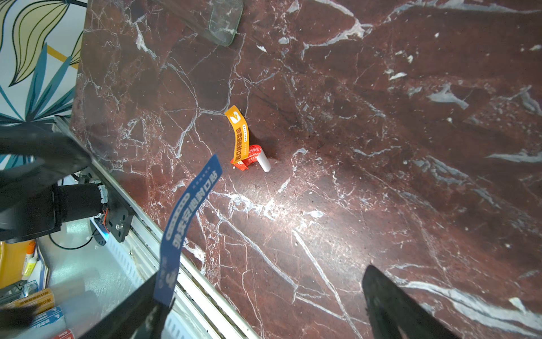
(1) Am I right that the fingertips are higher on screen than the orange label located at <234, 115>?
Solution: no
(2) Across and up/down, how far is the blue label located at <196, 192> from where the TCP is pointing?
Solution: left 1.4in; up 1.3in
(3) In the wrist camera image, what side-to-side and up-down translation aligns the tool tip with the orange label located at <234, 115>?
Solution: left 1.7in; up 1.3in
